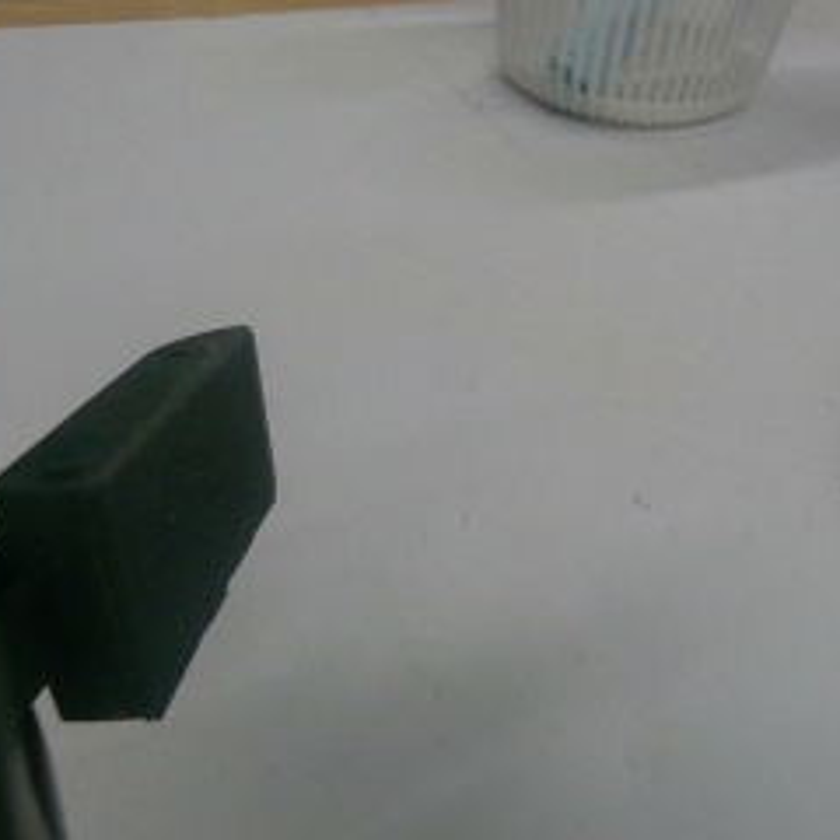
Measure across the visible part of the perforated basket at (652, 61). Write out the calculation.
Physical span: about 11.3 cm
Opposite edges: (502, 63), (764, 63)
Apparent span = 764 - 502 = 262 px
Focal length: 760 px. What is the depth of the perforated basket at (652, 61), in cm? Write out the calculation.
Distance = focal length * physical span / apparent span = 760 * 11.3 / 262 = 32.8 cm
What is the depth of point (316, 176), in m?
0.269
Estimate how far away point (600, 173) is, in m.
0.297
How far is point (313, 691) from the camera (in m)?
0.143
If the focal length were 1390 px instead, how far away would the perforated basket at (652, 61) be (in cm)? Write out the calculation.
Distance = focal length * physical span / apparent span = 1390 * 11.3 / 262 = 60.0 cm
